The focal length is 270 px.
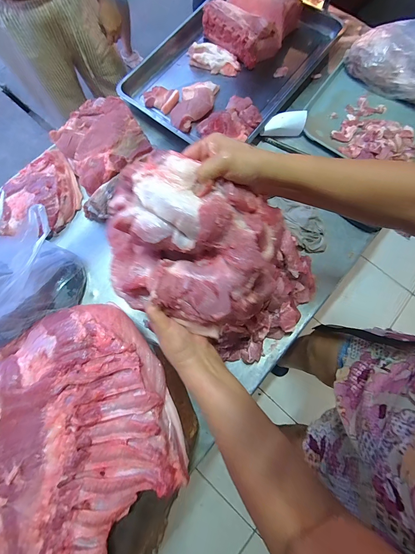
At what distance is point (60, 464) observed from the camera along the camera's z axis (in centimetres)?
42.3

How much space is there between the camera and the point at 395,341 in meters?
0.530

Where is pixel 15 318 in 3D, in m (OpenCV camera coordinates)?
(-0.386, 0.076, 0.527)

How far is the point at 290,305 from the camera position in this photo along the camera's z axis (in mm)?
593

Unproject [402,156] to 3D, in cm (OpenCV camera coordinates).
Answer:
(47.3, -30.2, 64.0)

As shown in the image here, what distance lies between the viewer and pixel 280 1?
2.101ft

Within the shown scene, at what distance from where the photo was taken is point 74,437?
434 millimetres

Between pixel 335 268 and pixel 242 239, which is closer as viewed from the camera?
pixel 242 239

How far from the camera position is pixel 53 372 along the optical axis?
44.6 cm

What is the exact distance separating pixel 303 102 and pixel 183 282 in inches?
25.82

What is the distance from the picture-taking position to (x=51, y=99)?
3.232 ft

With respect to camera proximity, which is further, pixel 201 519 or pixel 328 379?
pixel 201 519

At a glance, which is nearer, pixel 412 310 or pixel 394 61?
pixel 394 61

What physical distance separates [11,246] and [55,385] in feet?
0.964

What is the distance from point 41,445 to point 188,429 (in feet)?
0.756

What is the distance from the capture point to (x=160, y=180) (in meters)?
0.313

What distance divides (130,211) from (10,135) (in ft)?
5.817

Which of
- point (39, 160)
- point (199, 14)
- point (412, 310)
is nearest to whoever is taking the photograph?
point (39, 160)

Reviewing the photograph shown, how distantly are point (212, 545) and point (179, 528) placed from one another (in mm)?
143

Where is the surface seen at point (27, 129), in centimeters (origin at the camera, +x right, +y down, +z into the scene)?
(-110.8, -91.4, 145.9)

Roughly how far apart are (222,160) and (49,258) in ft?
1.474

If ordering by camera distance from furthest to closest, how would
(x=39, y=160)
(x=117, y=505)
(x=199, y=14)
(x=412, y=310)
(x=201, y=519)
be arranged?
(x=412, y=310)
(x=201, y=519)
(x=199, y=14)
(x=39, y=160)
(x=117, y=505)

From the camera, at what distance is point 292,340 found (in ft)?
2.004
